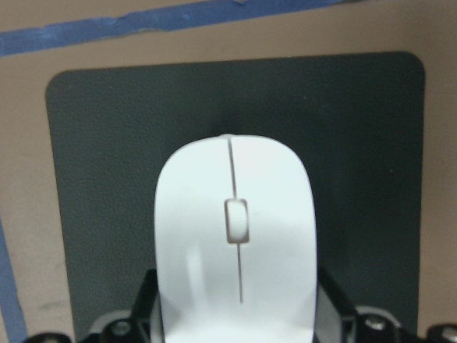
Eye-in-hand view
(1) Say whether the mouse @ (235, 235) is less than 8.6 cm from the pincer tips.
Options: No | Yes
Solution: Yes
